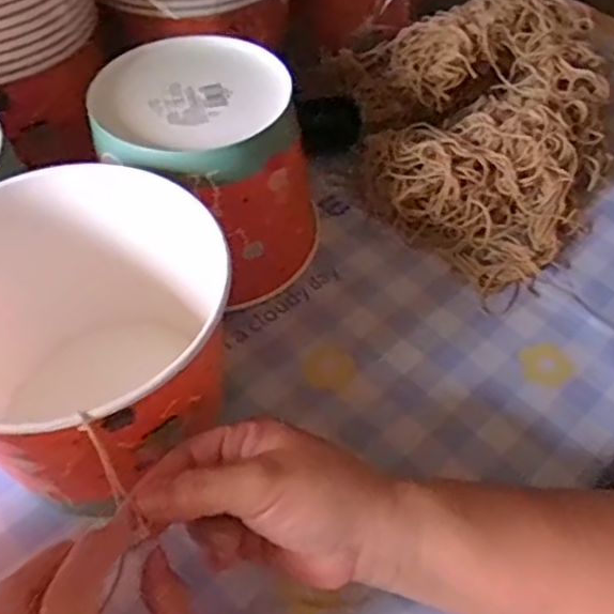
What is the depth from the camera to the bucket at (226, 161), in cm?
49.6
